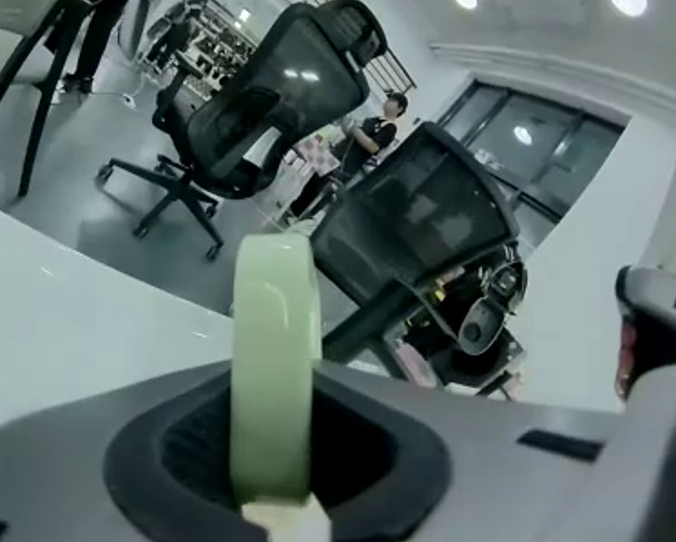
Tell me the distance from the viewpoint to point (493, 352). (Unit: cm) I'd estimate 275.9 cm.
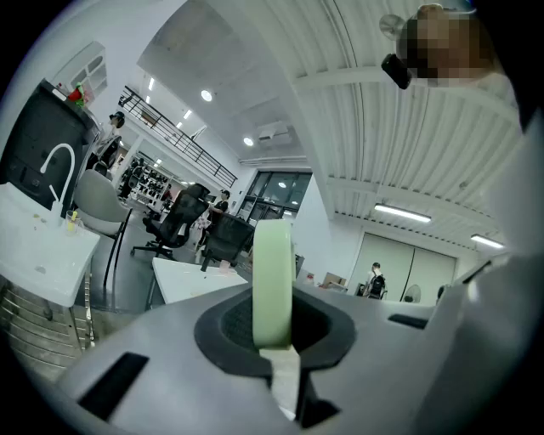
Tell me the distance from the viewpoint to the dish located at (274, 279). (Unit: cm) I'd estimate 7.4 cm.
